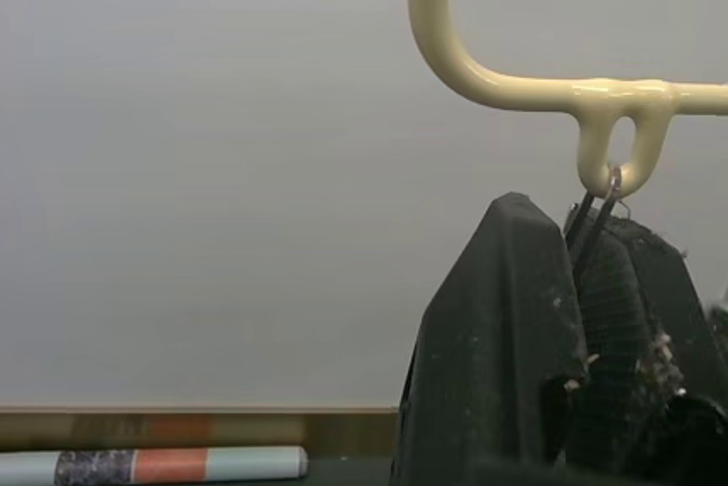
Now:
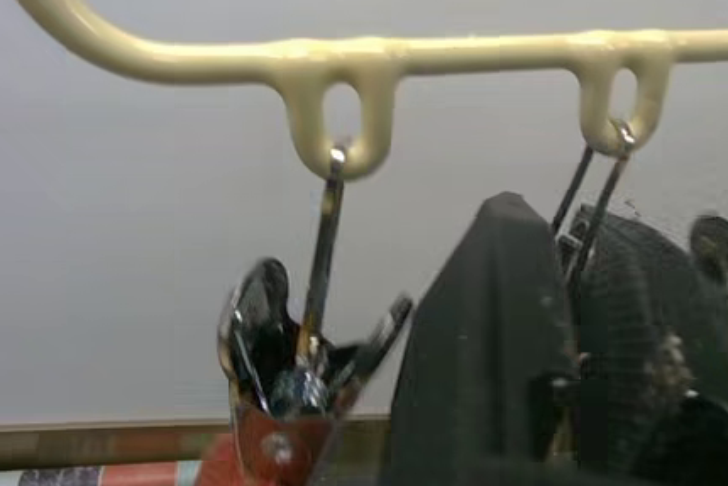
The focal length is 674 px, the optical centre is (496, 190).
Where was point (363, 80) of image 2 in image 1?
[595, 117]
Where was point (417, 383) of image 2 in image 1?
on the gripper
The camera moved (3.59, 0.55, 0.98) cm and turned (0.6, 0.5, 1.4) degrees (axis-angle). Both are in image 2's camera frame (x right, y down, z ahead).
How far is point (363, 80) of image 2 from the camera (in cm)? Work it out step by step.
Match in image 1: (595, 117)
Lens distortion: small
Without the rotation = (595, 117) rotated by (-0.6, -0.5, -1.4) degrees = (587, 122)
Shift in x = 587 - 363 = 224 px
Pixels from centre = 587 - 496 = 91 px
Depth = (focal length * move right - pixels from centre * move ahead) / shift = (674 * 3.59 - 91 * 0.98) / 224 = (2419.66 - 89.18) / 224 = 2330.48 / 224 = 10.4 cm
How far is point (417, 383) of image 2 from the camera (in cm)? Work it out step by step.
Match in image 1: it moves with the camera, so can't triangulate
Depth by eye: about 7.0 cm
